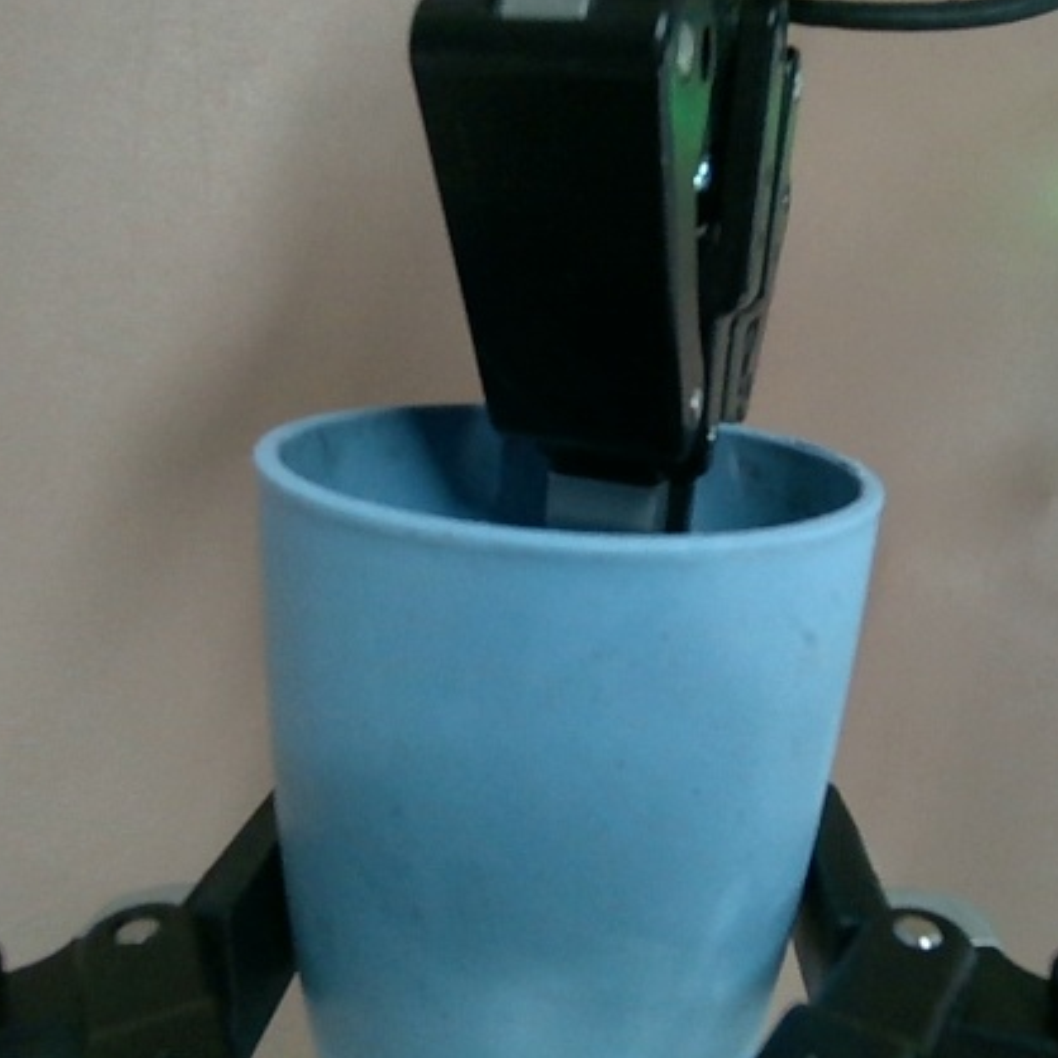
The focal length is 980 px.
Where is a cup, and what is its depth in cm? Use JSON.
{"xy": [553, 740], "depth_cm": 9.9}
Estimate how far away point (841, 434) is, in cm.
57.6
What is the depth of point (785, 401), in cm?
56.0
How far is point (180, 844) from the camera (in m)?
0.430
